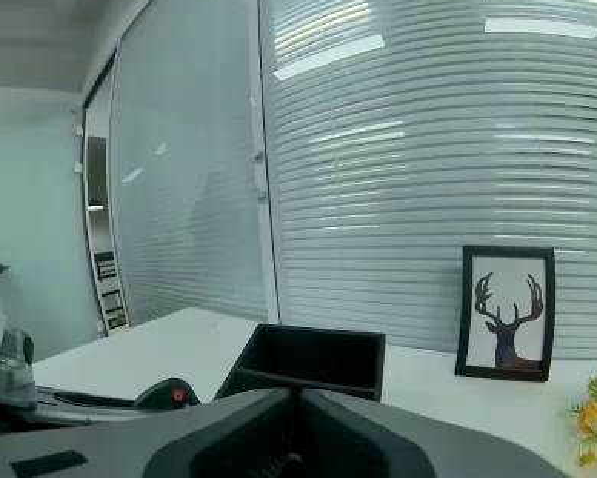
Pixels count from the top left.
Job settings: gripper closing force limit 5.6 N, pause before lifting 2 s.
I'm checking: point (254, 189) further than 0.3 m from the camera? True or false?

True

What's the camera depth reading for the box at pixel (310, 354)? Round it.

0.22 m

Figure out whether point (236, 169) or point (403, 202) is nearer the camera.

Point (403, 202)

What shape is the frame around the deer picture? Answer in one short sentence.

The frame is rectangular.

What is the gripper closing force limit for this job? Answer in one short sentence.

The gripper closing force limit is 5.6 N.

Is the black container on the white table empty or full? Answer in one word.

Empty

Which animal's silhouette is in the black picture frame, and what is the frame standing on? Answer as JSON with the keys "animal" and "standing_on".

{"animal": "deer", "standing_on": "white table"}

